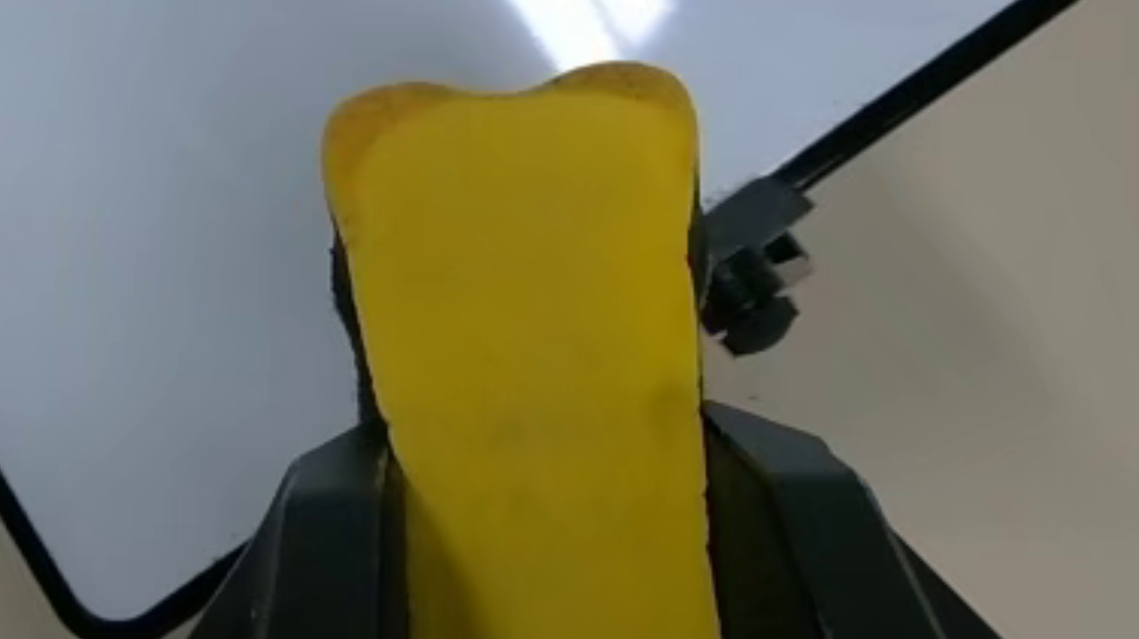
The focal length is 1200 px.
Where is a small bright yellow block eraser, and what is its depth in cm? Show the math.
Location: (510, 222)
Endpoints: (408, 493), (704, 472)
Size in pixels = √((704 - 408)² + (493 - 472)²) = 297 px
Actual size ≈ 2.1 cm
Distance from the camera = focal length · actual size / size in pixels = 1200 · 2.1 / 297 = 8.5 cm
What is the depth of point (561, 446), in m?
0.085
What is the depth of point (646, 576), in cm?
8.1
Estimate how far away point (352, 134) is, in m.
0.095
